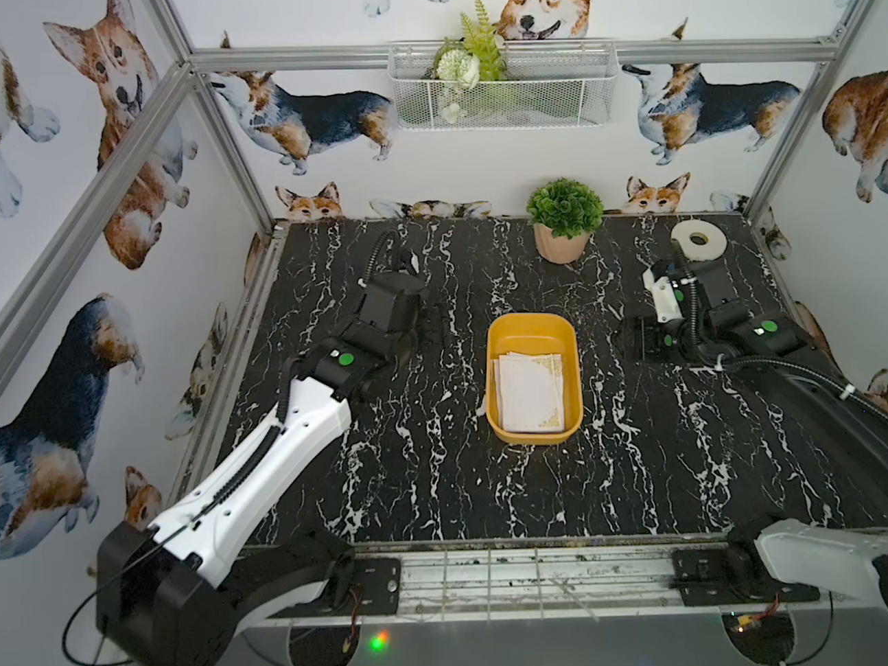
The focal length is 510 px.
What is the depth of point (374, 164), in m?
1.15
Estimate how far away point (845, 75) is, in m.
0.97
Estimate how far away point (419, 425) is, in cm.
91.6
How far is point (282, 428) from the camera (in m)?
0.48
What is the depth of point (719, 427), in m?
0.91
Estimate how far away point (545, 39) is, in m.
0.95
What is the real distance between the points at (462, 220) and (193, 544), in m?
0.93
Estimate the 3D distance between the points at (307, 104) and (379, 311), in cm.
64.2
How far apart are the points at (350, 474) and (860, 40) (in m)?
1.17
